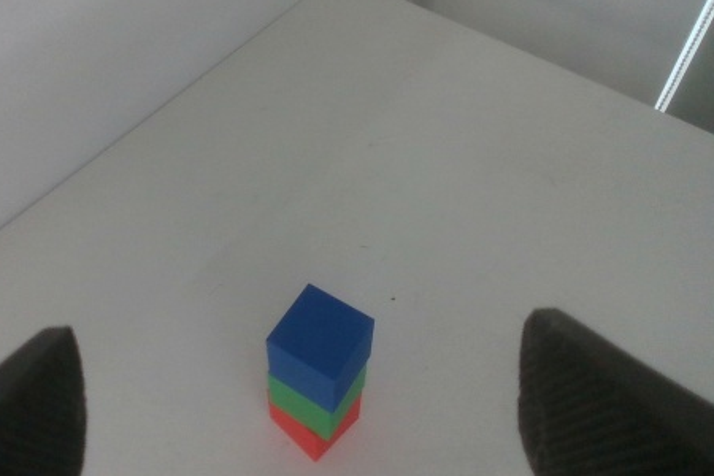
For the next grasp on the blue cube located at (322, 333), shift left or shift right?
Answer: Right.
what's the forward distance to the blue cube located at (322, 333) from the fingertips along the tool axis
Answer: About 0.29 m.
